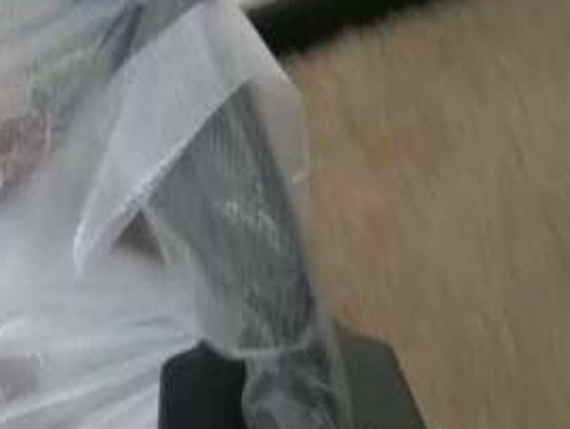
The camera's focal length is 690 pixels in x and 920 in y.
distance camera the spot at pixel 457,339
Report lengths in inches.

Around 16.4 inches.

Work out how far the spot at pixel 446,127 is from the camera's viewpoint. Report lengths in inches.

It's 18.9 inches away.

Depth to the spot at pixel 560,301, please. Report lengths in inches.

Roughly 16.3 inches from the viewpoint.

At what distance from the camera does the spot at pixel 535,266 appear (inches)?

16.8 inches, roughly.

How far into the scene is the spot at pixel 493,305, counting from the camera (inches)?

I'd say 16.6 inches.

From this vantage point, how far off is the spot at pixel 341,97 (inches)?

Depth: 19.9 inches.

